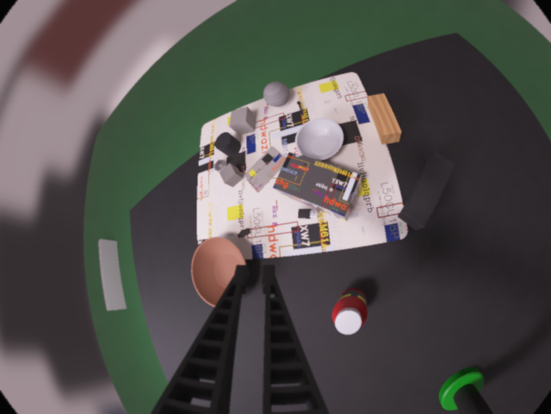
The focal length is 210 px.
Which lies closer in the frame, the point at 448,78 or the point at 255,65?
the point at 448,78

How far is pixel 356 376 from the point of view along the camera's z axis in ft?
0.815

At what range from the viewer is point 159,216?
51.2 cm

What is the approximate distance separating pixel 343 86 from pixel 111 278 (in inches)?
111.57

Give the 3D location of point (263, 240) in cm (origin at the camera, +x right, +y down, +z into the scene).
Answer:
(-2.1, 6.0, 36.7)

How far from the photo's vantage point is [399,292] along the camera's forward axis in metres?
0.259

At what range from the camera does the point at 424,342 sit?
21.8cm

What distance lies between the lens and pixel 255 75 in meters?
1.660

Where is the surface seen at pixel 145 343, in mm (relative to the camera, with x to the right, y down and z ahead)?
(-1463, 1530, 1617)

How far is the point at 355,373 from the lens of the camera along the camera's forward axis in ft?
0.824

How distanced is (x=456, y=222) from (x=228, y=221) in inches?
16.57

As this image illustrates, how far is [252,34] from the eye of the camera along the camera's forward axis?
6.198ft

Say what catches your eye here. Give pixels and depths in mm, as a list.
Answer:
- bottle (350, 311): 200 mm
- bowl (214, 267): 394 mm
- block (231, 175): 389 mm
- plug (244, 233): 379 mm
- USB stick (306, 214): 336 mm
- card (265, 169): 395 mm

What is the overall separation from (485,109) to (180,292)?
2.634ft

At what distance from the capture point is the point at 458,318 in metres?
0.203

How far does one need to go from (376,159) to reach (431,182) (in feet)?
0.352

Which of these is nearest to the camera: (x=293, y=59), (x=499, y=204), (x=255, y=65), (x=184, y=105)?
(x=499, y=204)

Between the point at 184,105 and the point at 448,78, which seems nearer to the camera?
the point at 448,78
